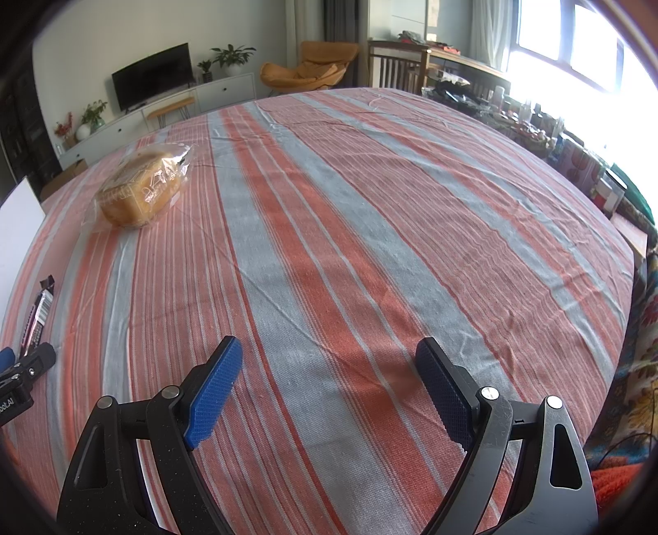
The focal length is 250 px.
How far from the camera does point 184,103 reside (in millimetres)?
1757

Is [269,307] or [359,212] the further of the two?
[359,212]

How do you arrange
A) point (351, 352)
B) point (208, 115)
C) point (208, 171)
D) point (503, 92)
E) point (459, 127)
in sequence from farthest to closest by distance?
point (503, 92)
point (208, 115)
point (459, 127)
point (208, 171)
point (351, 352)

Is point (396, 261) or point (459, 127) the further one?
point (459, 127)

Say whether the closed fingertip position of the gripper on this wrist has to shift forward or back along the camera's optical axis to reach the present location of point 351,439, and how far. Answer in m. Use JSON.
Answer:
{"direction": "back", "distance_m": 0.036}

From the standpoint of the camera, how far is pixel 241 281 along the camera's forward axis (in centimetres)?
14.9

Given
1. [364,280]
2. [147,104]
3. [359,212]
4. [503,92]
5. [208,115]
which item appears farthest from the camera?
[147,104]

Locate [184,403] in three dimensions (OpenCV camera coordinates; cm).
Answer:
(-4.5, 4.2, 6.4)

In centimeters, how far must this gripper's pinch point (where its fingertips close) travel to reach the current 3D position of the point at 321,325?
0.9

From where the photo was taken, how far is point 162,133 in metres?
0.393

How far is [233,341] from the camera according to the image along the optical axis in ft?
0.356

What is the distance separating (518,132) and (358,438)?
0.742 meters

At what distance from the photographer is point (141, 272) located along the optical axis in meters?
0.156

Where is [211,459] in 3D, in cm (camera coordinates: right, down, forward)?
(-5.2, 8.6, 8.4)

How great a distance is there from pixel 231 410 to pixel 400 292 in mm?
110

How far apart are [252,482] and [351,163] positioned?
267mm

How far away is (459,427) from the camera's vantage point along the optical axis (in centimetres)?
6.4

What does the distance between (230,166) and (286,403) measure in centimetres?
24.5

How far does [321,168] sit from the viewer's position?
0.236m

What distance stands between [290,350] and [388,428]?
61mm

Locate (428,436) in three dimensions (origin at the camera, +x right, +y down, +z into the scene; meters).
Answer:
(0.047, 0.075, 0.091)

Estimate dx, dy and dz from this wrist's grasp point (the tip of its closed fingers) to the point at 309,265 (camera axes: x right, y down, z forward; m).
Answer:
(-0.010, -0.041, 0.027)

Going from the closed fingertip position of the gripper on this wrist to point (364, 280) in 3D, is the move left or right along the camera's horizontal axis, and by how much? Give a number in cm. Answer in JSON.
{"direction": "right", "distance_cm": 2.2}

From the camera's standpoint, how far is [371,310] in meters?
0.135

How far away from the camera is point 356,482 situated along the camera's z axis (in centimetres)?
8.0

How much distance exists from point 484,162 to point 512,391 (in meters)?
0.290
